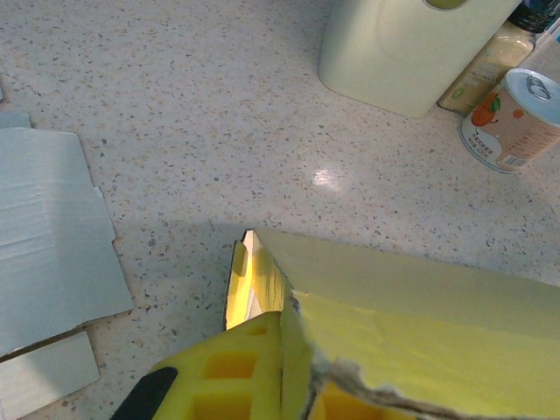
**Looking at this photo, what's the depth of the surface at 41,95?**
23.7 cm

**Give the depth of the surface at 31,266 relative to the camera.**
16.5 cm

**Compare the depth of the surface at 352,24 and the surface at 97,264; which is closer to the camera?**
the surface at 97,264

